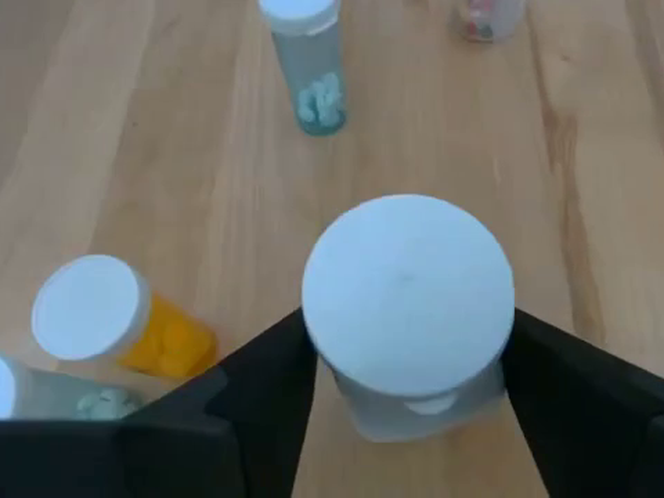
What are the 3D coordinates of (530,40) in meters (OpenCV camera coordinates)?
(0.093, -0.098, 0.204)

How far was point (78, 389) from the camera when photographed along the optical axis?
0.136m

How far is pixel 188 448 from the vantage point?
48 millimetres

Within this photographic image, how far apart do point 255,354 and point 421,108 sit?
15.0cm

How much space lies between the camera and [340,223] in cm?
8.8

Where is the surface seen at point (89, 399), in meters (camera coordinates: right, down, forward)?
(-0.074, 0.046, 0.141)

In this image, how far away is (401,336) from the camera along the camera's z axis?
0.254 feet

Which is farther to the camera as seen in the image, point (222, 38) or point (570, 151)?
point (222, 38)

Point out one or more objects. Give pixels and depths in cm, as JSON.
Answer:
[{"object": "white cap", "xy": [408, 296], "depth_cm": 8.0}]

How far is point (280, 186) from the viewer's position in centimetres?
18.7

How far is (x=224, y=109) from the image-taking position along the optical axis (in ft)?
0.679

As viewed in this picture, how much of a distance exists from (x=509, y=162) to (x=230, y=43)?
145 mm

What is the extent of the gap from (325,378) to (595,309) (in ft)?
0.324

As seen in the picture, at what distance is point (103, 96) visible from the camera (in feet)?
0.715

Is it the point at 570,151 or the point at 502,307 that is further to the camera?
the point at 570,151

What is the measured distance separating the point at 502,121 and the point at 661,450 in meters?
0.162

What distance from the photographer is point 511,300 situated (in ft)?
0.255
